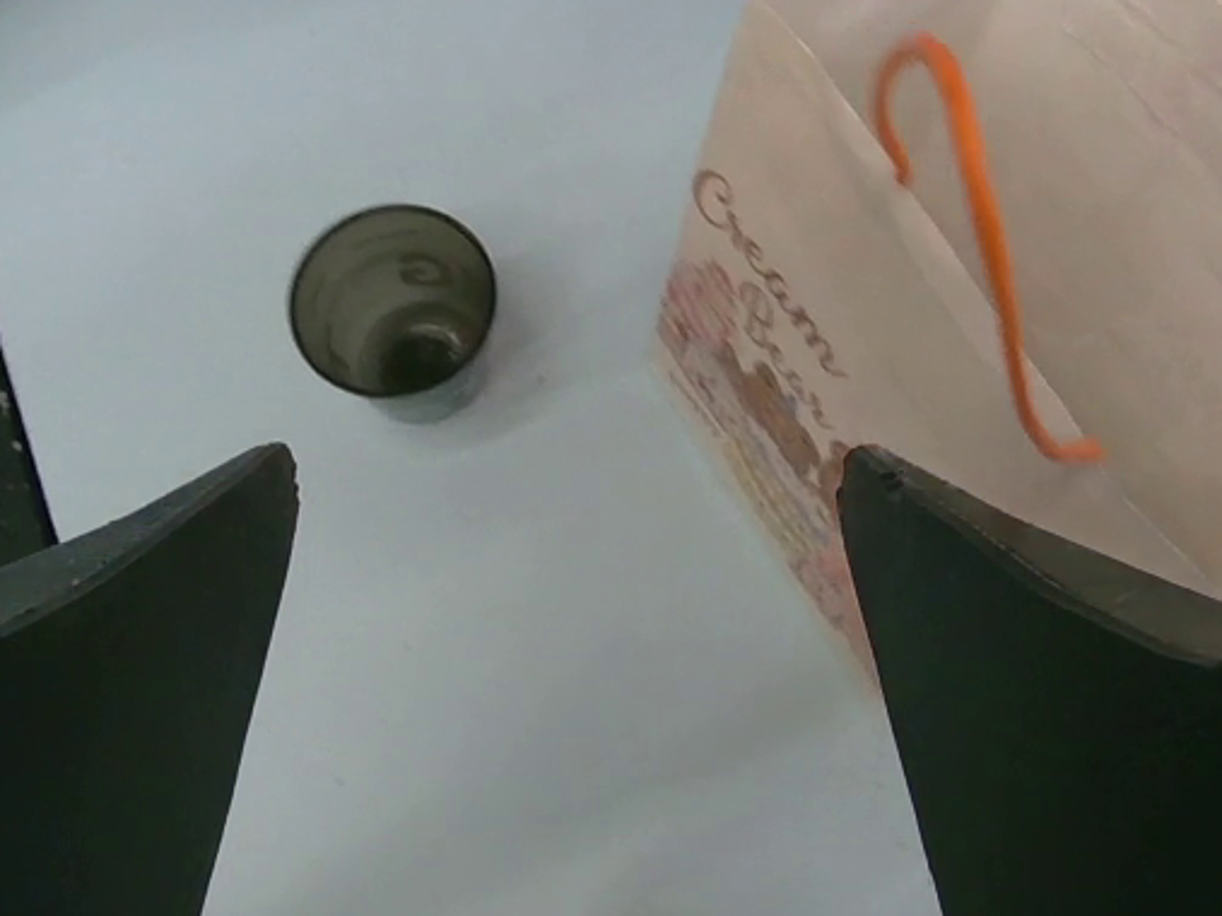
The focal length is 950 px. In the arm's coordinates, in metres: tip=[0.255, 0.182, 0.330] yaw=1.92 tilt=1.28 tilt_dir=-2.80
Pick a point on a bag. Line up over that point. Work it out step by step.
Bag: pixel (1136, 141)
Where the gripper would land: (556, 649)
Offset right in the picture ≈ 0.181 m
Offset up in the picture ≈ 0.132 m
Picture right, in the arm's axes = (cos(yaw), sin(yaw)) = (cos(1.92), sin(1.92)) = (-0.342, 0.940)
Picture up, in the arm's axes = (-sin(yaw), cos(yaw)) = (-0.940, -0.342)
Move = offset right × picture right + offset up × picture up = 0.181 × (-0.342, 0.940) + 0.132 × (-0.940, -0.342) = (-0.186, 0.125) m
Goal = tip + move = (0.255, 0.182) + (-0.186, 0.125) = (0.069, 0.307) m
Length of the move = √((-0.186)² + 0.125²) = 0.224 m
Lined up already (within 0.02 m)? 0.224 ≥ 0.02, so no
